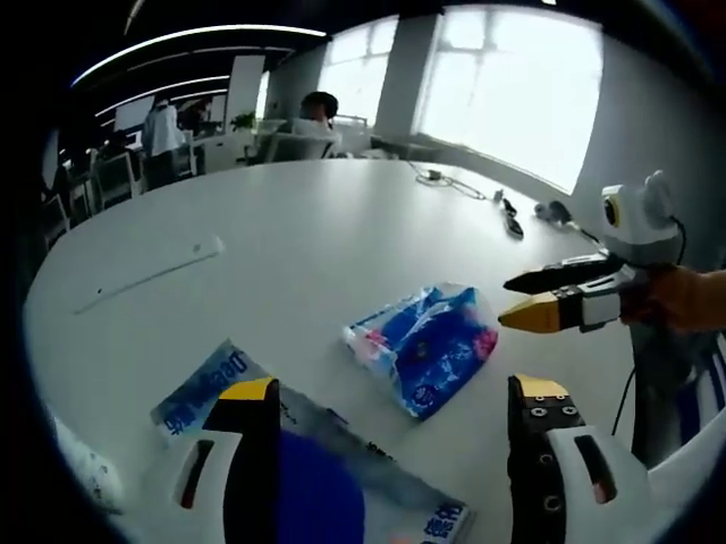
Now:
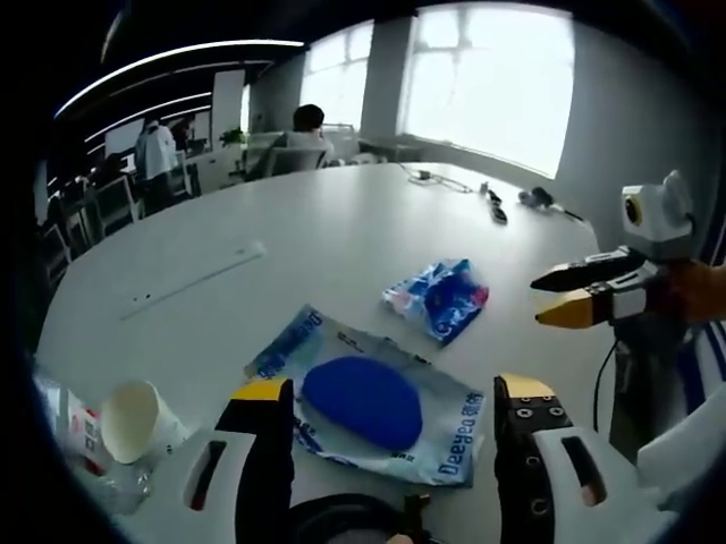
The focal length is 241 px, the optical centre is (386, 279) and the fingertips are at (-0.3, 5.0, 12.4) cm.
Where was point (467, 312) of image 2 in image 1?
[464, 365]
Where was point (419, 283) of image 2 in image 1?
[401, 317]
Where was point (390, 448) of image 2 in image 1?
out of view
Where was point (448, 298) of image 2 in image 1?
[440, 344]
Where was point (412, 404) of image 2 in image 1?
[352, 513]
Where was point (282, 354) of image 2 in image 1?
[192, 404]
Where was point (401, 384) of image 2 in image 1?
[339, 484]
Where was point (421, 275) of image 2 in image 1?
[407, 304]
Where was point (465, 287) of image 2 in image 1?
[466, 328]
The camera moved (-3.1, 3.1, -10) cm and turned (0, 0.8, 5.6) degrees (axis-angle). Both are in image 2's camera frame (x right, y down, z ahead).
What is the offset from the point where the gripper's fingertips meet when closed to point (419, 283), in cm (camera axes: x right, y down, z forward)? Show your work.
In image 1: (401, 317)
Lens distortion: small
Corrected for the turn = (401, 317) rotated by (0, -0.8, -5.6) degrees = (401, 315)
Disparity in y = 315 − 283 = 32 px
Pixels from centre = 315 − 279 = 36 px
Depth = (focal length × move down − pixels from centre × move ahead) ÷ disparity = (241 × 3.1 − 36 × (-10)) ÷ 32 = (747.1 − (-360)) ÷ 32 = 1107.1 ÷ 32 = 34.6 cm
Right of the camera = (x − centre x) × depth ÷ focal length = (419 − 386) × 34.6 ÷ 241 = 4.7 cm
Down from the camera = (y − centre y) × depth ÷ focal length = (283 − 279) × 34.6 ÷ 241 = 0.6 cm
From the fingertips = (right, down, depth) − fingertips = (4.7, 0.6, 34.6) − (-0.3, 5.0, 12.4) = (5.0, -4.4, 22.2) cm
Would closing now pinch that exact spot? no
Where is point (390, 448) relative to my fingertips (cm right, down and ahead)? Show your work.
In image 1: out of view, so can't triangulate
Estimated depth ≈ 15.9 cm
Right of the camera ≈ 0.4 cm
Down from the camera ≈ 13.6 cm
From the fingertips = (right, down, depth) − fingertips = (0.4, 13.6, 15.9) − (-0.3, 5.0, 12.4) = (0.7, 8.6, 3.5) cm
Would closing now pinch that exact spot? no
